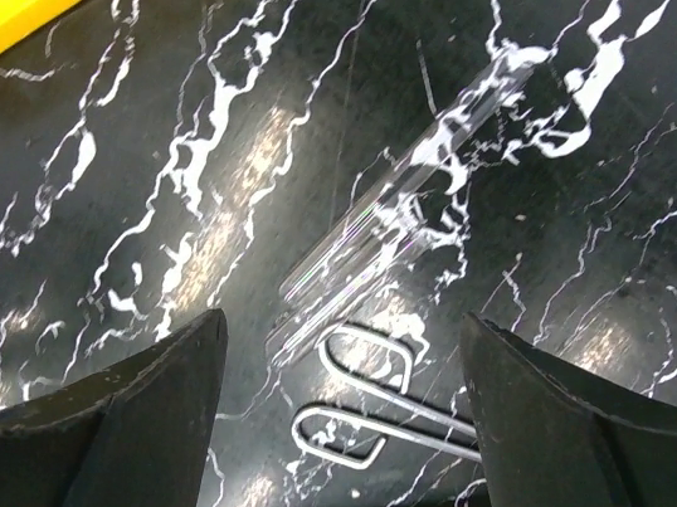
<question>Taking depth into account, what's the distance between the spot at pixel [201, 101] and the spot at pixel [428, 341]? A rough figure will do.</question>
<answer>16cm</answer>
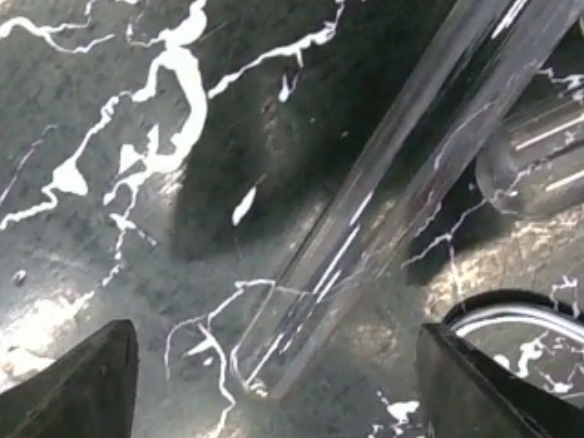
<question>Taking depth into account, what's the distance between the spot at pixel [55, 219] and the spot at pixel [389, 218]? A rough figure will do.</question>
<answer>8cm</answer>
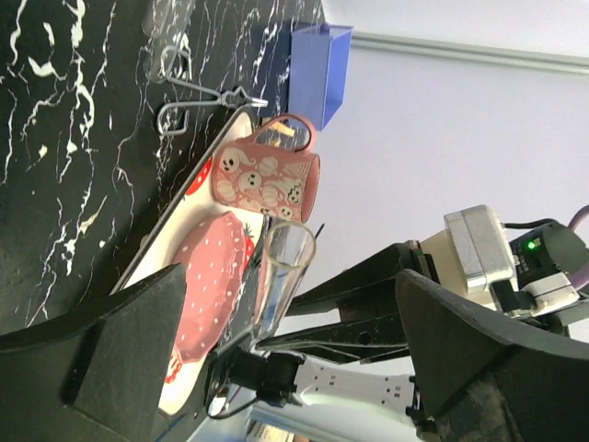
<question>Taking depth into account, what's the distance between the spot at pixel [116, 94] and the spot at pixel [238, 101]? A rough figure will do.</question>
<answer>23cm</answer>
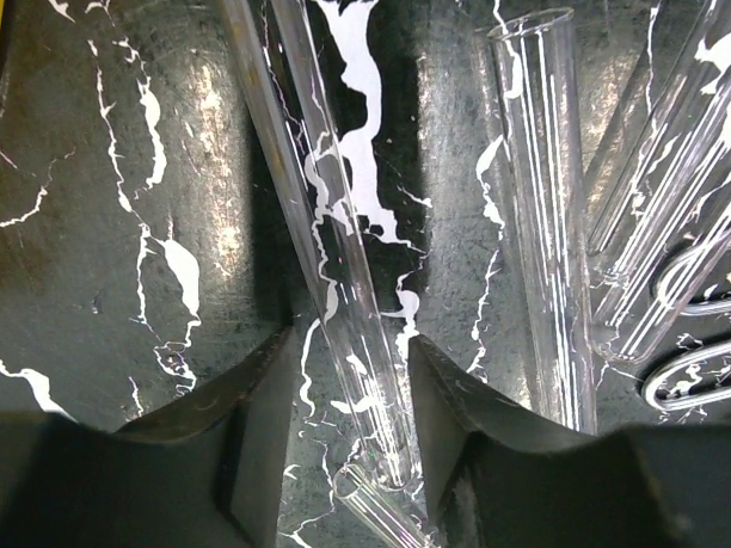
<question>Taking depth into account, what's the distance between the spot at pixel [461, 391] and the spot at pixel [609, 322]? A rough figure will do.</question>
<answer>9cm</answer>
